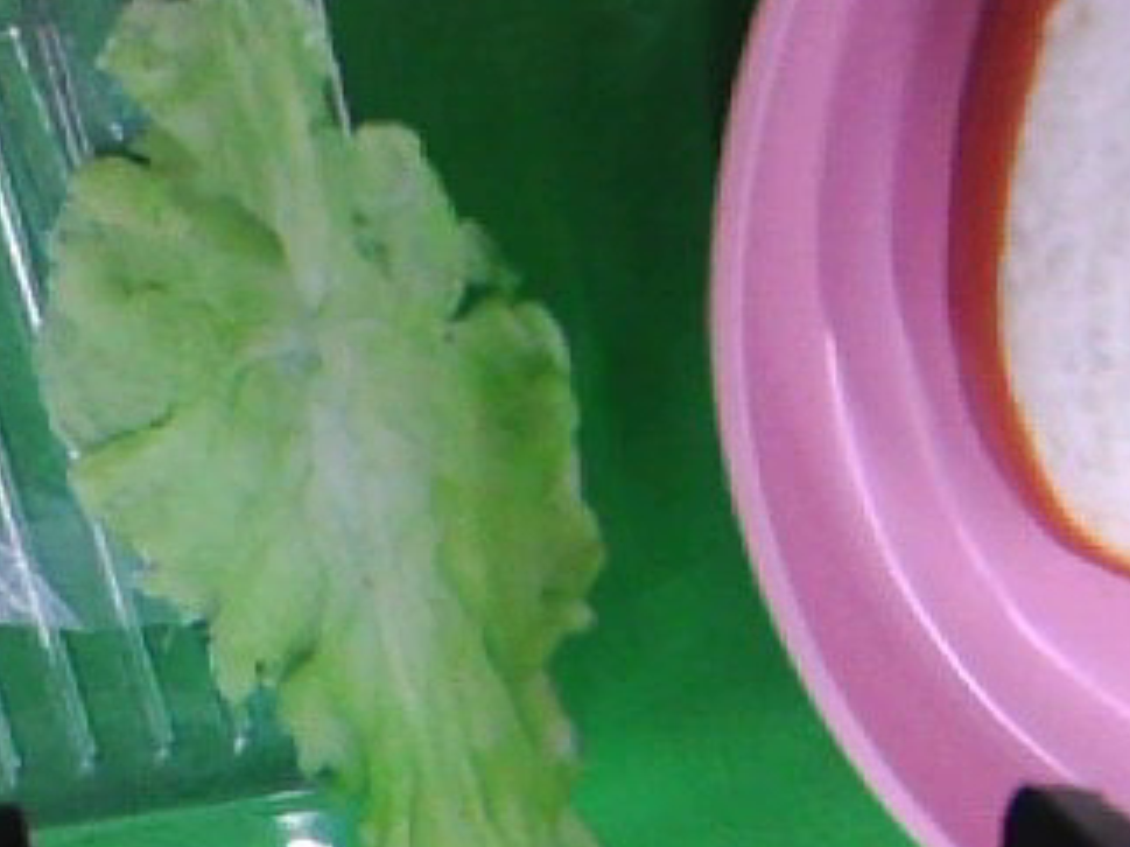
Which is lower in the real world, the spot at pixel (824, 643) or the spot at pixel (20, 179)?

The spot at pixel (20, 179)

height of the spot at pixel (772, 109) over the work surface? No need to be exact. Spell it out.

Three centimetres

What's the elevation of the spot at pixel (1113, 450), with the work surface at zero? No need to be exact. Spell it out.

Two centimetres

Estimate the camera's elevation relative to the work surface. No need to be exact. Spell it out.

Twenty-one centimetres

